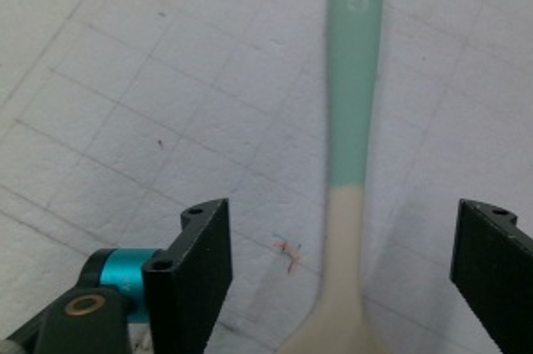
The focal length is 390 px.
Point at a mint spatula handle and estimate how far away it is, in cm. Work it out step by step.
Position in the image: (355, 29)
Endpoints: (330, 88), (372, 91)
Size in pixels = √((372 − 330)² + (91 − 88)²) = 42 px
Physical size ≈ 1.5 cm
Distance = focal length × physical size ÷ size in pixels = 390 × 1.5 ÷ 42 = 13.9 cm
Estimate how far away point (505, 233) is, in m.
0.08
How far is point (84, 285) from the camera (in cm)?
7.2
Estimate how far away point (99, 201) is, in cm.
11.8
